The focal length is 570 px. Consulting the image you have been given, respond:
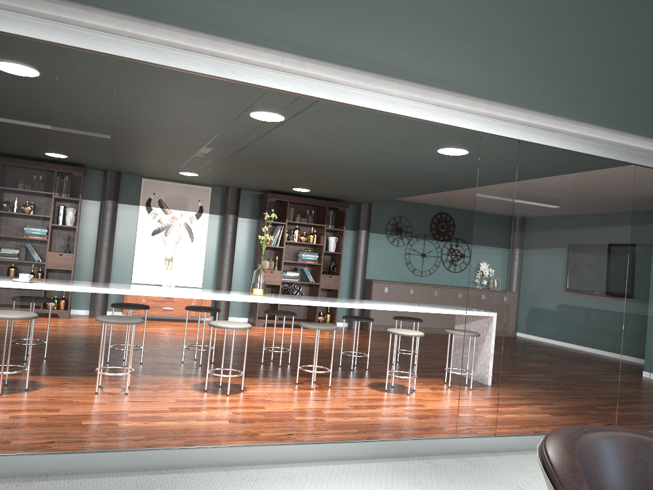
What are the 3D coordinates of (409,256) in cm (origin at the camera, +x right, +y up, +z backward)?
(145, -21, -984)

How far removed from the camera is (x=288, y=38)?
2578mm

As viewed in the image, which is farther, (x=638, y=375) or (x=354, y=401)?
(x=354, y=401)

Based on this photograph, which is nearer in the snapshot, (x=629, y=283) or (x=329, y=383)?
(x=629, y=283)

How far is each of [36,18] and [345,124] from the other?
7.02 feet

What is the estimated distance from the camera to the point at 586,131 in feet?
11.5

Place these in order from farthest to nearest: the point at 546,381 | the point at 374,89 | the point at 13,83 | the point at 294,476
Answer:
the point at 546,381, the point at 374,89, the point at 294,476, the point at 13,83

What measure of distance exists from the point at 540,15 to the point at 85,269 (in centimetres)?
216

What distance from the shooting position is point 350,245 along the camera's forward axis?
944 centimetres

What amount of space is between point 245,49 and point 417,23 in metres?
0.86

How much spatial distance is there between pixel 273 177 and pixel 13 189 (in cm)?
477

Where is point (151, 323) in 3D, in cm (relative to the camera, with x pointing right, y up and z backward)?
(-235, -106, -760)

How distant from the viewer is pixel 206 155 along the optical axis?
5905mm

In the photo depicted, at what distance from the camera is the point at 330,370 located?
4.70m

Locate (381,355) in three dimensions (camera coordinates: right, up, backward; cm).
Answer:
(65, -131, -671)

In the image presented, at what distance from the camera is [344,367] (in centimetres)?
566

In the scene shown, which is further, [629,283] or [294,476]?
[629,283]

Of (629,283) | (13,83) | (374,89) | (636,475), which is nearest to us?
(636,475)

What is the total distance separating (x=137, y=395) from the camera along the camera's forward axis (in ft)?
12.8

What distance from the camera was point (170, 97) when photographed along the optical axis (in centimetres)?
378

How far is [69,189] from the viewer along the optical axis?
2.51m

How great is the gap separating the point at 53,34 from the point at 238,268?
21.0 feet

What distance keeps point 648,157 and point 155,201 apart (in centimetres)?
641
